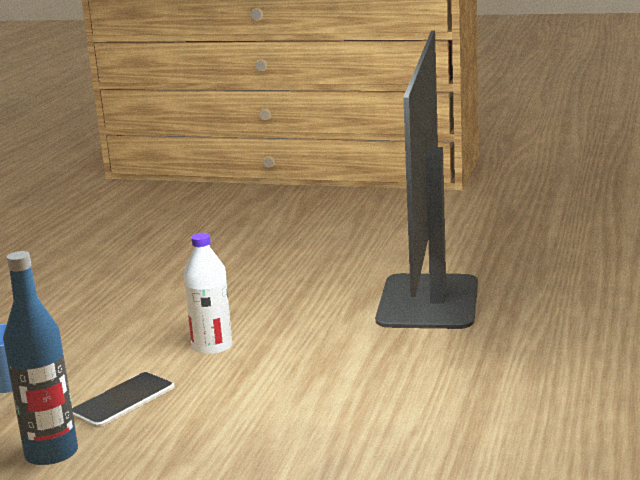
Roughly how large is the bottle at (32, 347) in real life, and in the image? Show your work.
Physical span ≈ 30.6 cm
Opposite edges: (17, 252), (52, 463)
Apparent span = sqrt((52 - 17)^2 + (463 - 252)^2) = 214 px
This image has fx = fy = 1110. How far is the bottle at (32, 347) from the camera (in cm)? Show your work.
Distance from the camera = focal length * physical span / apparent span = 1110 * 30.6 / 214 = 158.7 cm
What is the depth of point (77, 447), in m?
1.591
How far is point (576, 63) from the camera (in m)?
3.710
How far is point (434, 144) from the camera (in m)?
2.062
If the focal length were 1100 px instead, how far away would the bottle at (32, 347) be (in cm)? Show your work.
Distance from the camera = focal length * physical span / apparent span = 1100 * 30.6 / 214 = 157.3 cm
